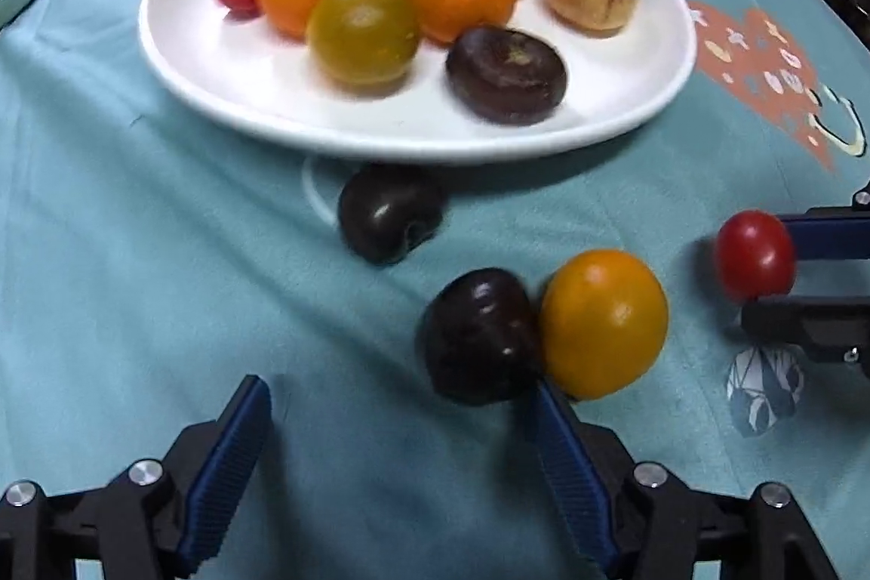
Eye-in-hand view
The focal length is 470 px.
<question>gripper aperture needed for the dark plum?
A: 0.6 in
B: 2.8 in
C: 0.3 in
D: 1.3 in</question>
<answer>D: 1.3 in</answer>
<question>what is distance of the dark plum to the camera
A: 4.4 in
B: 7.7 in</question>
<answer>A: 4.4 in</answer>
<question>For my depth test, please say which of the white plate and the red tomato seen at (756, 253) is the farther object.
A: the red tomato
B: the white plate</question>
<answer>B: the white plate</answer>
<question>What's the z-distance of the orange-yellow tomato seen at (605, 331) from the camera?
A: 7.8 in
B: 1.3 in
C: 2.4 in
D: 4.3 in</question>
<answer>D: 4.3 in</answer>
